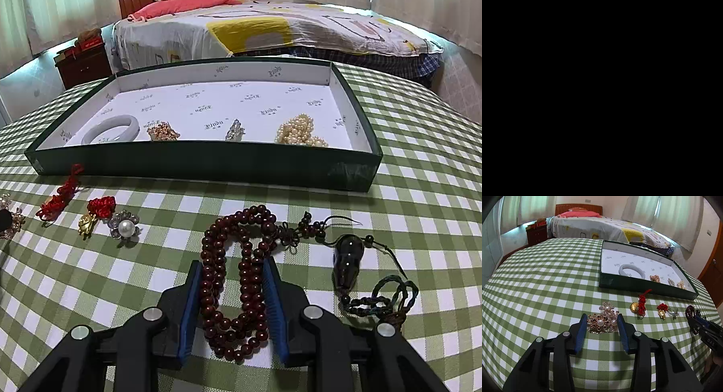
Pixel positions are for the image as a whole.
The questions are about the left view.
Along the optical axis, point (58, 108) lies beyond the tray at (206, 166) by 20.1 centimeters.
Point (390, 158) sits 19.4 centimeters from the camera.
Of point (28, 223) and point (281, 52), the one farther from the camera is point (281, 52).
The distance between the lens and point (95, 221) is 16.0 centimeters.
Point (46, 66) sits 155.7 centimeters from the camera.
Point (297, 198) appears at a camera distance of 16.6 centimeters.
